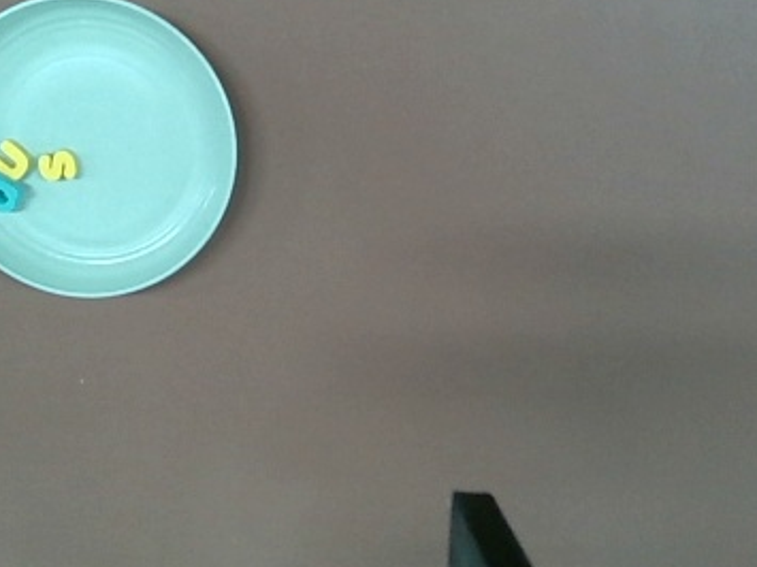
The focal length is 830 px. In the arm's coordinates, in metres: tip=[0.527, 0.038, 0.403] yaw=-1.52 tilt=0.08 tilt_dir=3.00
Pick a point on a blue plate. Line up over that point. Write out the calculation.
Blue plate: pixel (82, 73)
Spot straight below the gripper: (256, 184)
Gap right in the image ≈ -0.113 m
Gap up in the image ≈ 0.077 m
Image right, in the arm's axes = (cos(yaw), sin(yaw)) = (cos(-1.52), sin(-1.52)) = (0.051, -0.999)
Image up, in the arm's axes = (-sin(yaw), cos(yaw)) = (0.999, 0.051)
Move = gap right × image right + gap up × image up = -0.113 × (0.051, -0.999) + 0.077 × (0.999, 0.051) = (0.071, 0.117) m
Goal = tip + move = (0.527, 0.038) + (0.071, 0.117) = (0.598, 0.155) m
Length of the move = √(0.071² + 0.117²) = 0.137 m
Lined up before moving (within 0.02 m)? 0.137 ≥ 0.02, so no
